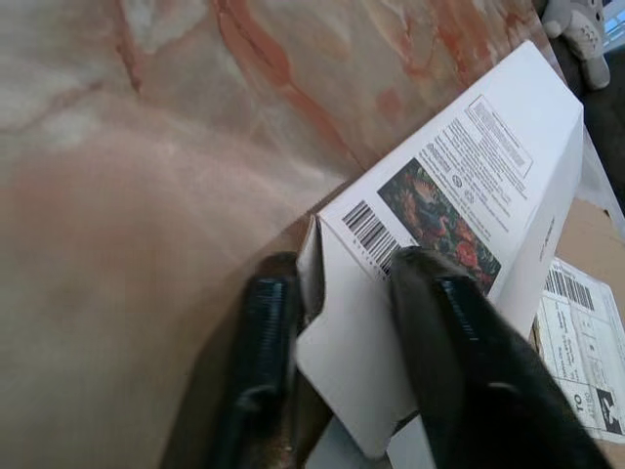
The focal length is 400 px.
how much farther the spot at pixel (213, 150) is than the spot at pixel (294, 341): 50mm.
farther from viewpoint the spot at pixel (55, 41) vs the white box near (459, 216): The white box near (459, 216).
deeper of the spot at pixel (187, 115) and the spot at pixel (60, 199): The spot at pixel (187, 115).
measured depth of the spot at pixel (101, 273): 89mm.
